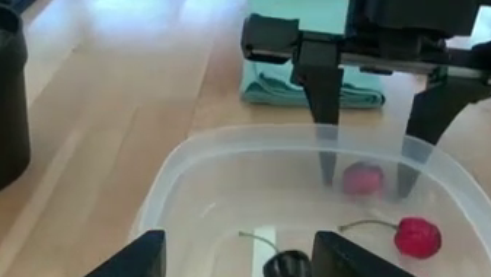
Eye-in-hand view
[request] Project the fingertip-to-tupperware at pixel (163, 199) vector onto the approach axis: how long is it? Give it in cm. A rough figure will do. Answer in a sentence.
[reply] Measured along the approach axis, the fingertips are short of the tupperware at pixel (163, 199) by 12 cm.
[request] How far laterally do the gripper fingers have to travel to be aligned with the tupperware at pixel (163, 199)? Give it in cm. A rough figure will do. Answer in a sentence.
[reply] Measured left/right from the fingertips, the tupperware at pixel (163, 199) sits 3 cm left.
